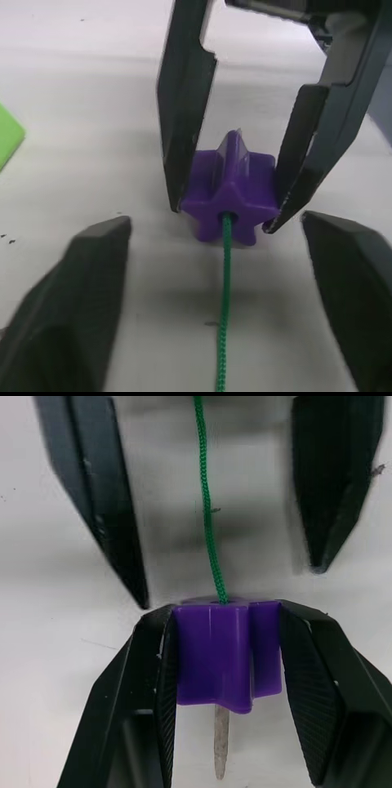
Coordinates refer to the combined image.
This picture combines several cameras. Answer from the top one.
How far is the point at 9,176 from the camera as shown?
137 mm

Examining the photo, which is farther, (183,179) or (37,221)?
(37,221)

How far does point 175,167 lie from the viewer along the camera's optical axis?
0.098m

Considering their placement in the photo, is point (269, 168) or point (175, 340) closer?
point (175, 340)

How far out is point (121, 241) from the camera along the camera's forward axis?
0.267ft

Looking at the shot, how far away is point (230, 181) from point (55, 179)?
8.2cm

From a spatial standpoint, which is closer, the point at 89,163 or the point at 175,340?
the point at 175,340

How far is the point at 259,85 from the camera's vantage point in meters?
0.215

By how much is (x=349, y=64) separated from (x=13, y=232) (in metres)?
0.123

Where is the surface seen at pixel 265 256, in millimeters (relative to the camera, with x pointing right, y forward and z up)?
(25, 116, -21)

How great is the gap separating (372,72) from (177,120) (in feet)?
0.172

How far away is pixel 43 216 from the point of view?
123 millimetres

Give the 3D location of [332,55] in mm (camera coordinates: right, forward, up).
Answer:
(41, 96, 42)

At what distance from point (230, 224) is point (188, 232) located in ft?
0.070

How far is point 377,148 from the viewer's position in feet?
0.570

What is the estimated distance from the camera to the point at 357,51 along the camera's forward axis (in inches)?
3.32

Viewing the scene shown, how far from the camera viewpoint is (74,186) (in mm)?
136
